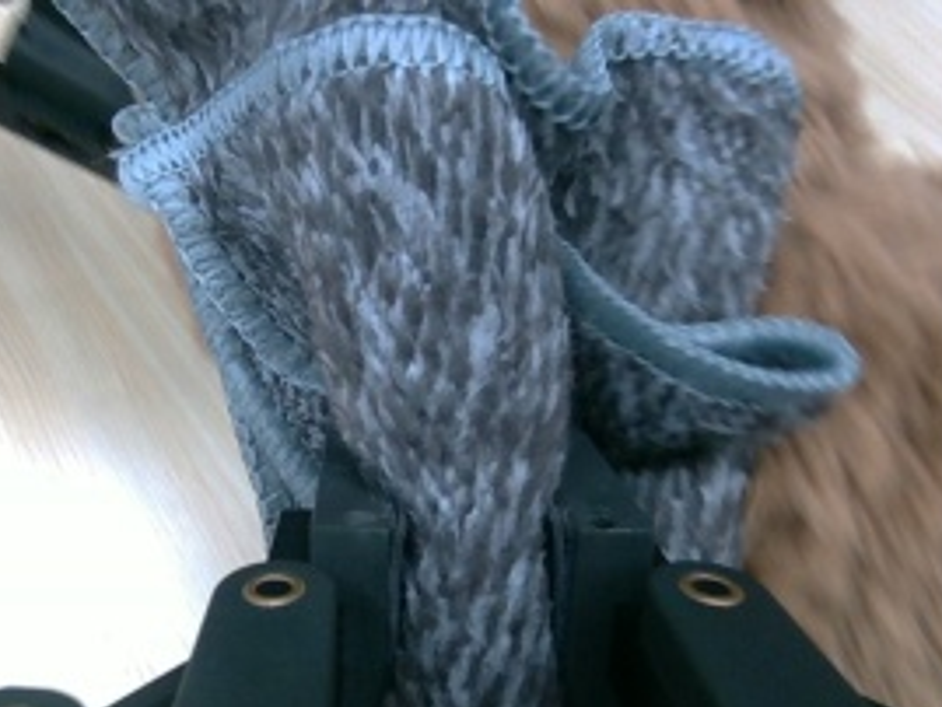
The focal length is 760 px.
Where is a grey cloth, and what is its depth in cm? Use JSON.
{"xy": [471, 218], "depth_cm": 7.6}
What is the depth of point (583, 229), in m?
0.097
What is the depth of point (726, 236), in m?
0.097
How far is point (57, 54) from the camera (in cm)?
13.8
